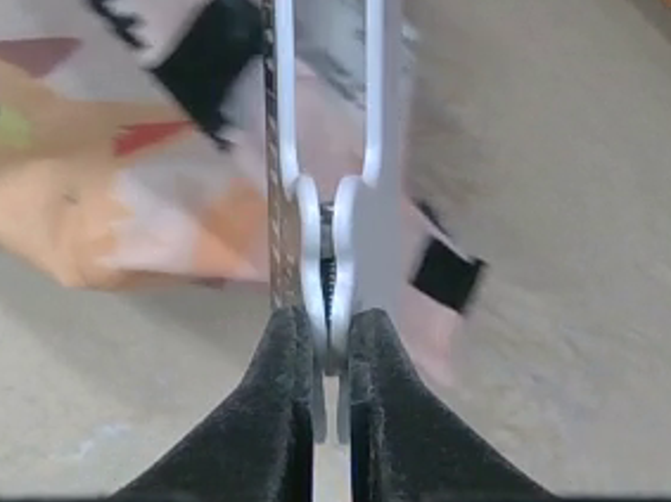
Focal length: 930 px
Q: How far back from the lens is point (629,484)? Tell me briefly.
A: 359 millimetres or so.
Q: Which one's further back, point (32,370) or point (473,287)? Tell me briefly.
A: Point (32,370) is deeper.
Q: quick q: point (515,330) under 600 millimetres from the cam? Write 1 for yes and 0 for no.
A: 1
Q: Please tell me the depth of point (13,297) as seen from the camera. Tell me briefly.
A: I'd say 337 millimetres.
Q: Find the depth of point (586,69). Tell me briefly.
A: Roughly 358 millimetres from the viewpoint.
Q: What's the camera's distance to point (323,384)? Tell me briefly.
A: 112 millimetres or so.
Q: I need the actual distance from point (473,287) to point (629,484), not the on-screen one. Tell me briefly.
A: Best guess: 148 millimetres.
